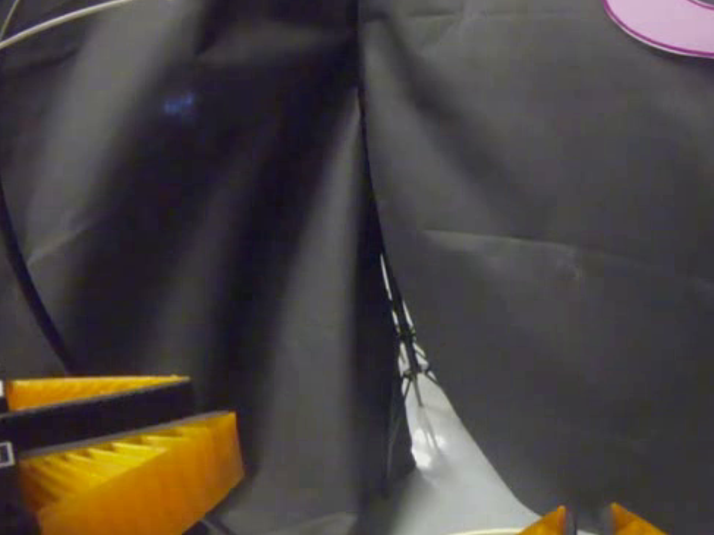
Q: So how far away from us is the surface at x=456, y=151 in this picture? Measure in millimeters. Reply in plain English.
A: From the lens, the surface at x=456, y=151 is about 585 mm away.
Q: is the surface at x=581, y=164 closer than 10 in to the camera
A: No.
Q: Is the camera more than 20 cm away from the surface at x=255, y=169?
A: Yes.
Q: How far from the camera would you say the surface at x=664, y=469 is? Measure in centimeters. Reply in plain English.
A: Measured from the camera, the surface at x=664, y=469 is 52.3 cm away.
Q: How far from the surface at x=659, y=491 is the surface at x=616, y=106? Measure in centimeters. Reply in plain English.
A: The surface at x=659, y=491 lies at a distance from the surface at x=616, y=106 of about 66.4 cm.
